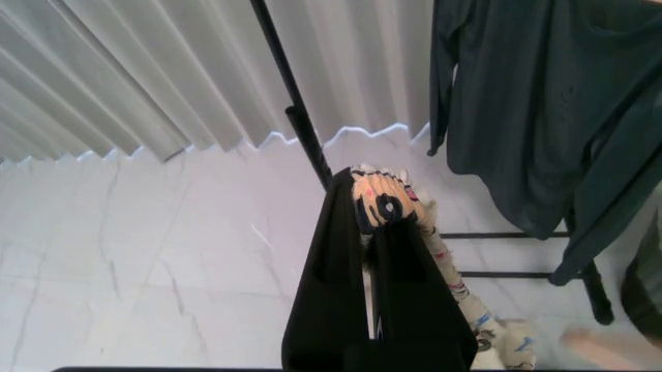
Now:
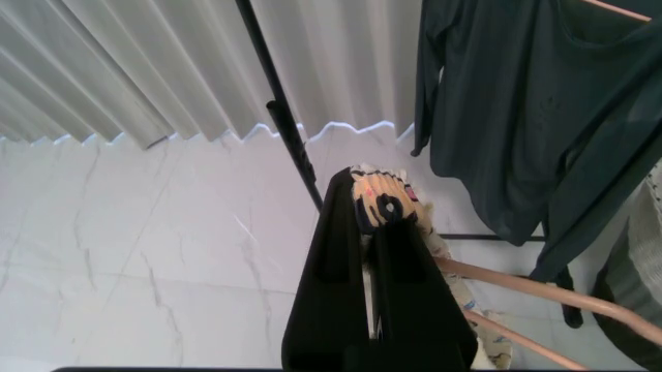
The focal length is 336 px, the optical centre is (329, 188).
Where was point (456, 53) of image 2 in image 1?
[471, 49]
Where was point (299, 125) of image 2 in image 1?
[315, 130]
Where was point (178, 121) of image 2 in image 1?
[194, 132]
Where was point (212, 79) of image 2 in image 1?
[226, 89]
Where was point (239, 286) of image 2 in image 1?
[260, 293]
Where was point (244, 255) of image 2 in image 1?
[264, 262]
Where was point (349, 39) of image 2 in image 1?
[359, 44]
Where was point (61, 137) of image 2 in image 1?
[83, 154]
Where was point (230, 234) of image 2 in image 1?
[249, 241]
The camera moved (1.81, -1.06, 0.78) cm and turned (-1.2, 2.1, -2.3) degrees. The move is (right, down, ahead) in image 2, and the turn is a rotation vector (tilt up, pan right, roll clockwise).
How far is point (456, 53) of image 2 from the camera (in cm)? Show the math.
Match in image 1: (471, 49)
Lens distortion: small
Without the rotation = (471, 49) rotated by (1.2, -2.1, 2.3) degrees = (463, 48)
Disparity in x = 463 - 456 = 7 px, too small to triangulate
Depth by eye ≈ 63.1 cm
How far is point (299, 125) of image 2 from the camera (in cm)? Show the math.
Match in image 1: (315, 130)
Lens distortion: small
Without the rotation = (315, 130) rotated by (1.2, -2.1, 2.3) degrees = (305, 122)
Disparity in x = 305 - 299 = 6 px, too small to triangulate
Depth by eye ≈ 159.3 cm
